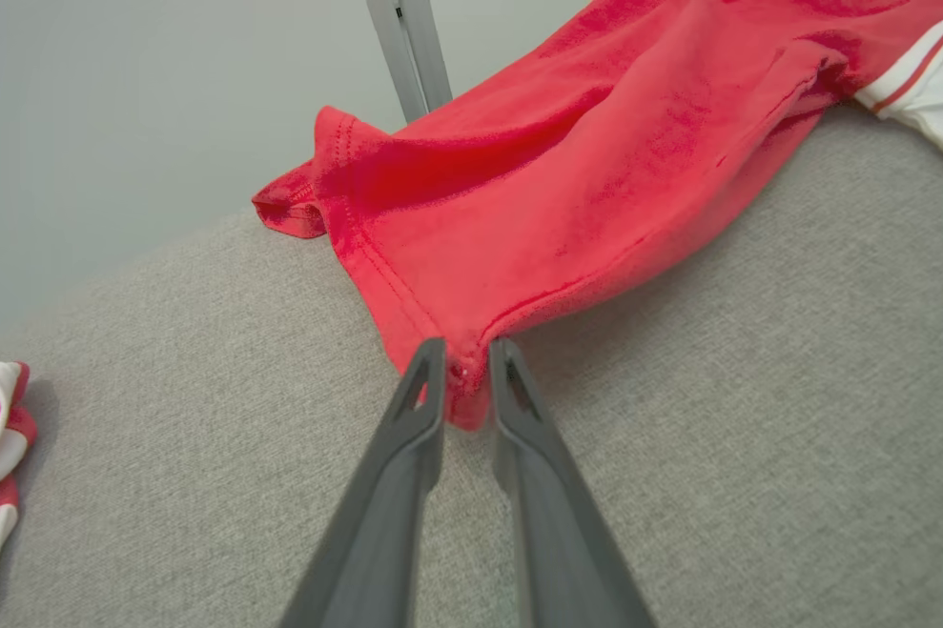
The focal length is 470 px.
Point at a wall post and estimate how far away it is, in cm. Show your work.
Location: (411, 56)
Opposite edges: (386, 62), (439, 44)
Apparent span = √((439 − 386)² + (62 − 44)²) = 56 px
Real span ≈ 7.6 cm
Distance from the camera = focal length × real span ÷ apparent span = 470 × 7.6 ÷ 56 = 63.8 cm
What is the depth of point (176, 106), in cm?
53.9
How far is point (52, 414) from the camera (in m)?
0.223
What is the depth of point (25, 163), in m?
0.511
